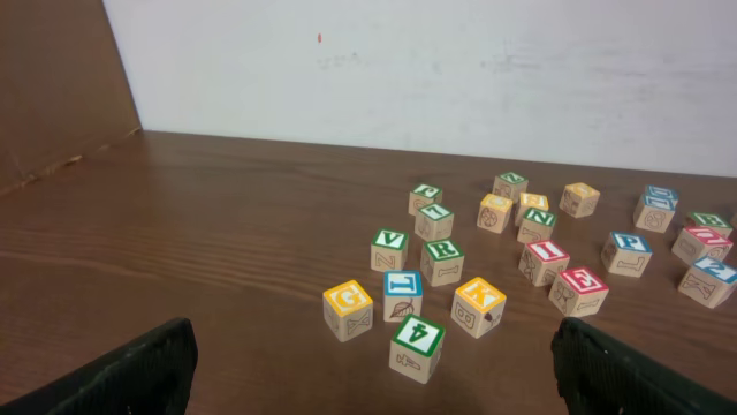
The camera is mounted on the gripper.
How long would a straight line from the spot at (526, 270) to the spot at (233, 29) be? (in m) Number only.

0.534

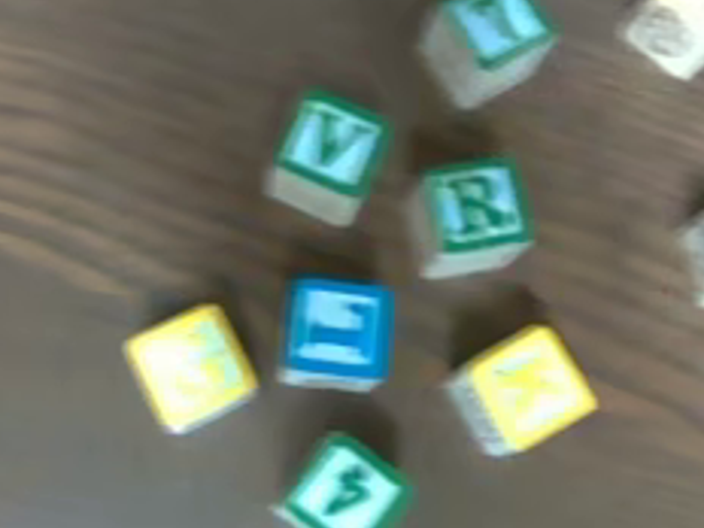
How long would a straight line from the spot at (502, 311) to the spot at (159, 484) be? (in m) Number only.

0.132

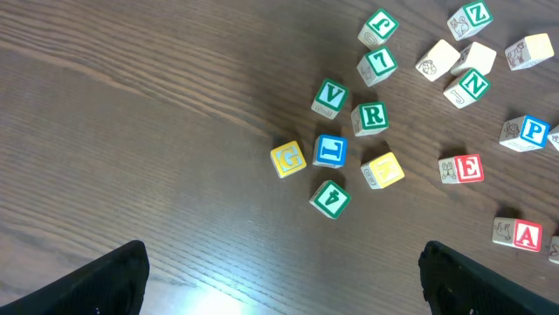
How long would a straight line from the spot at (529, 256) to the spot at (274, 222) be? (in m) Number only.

0.303

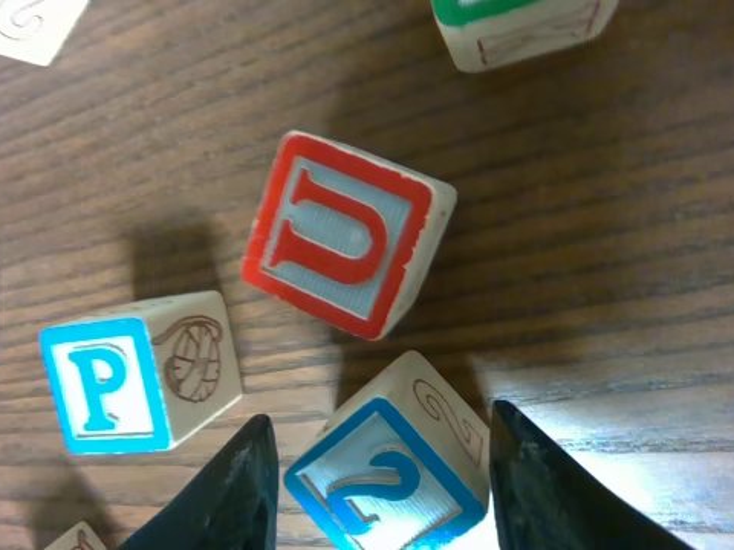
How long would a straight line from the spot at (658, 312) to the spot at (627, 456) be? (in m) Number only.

0.033

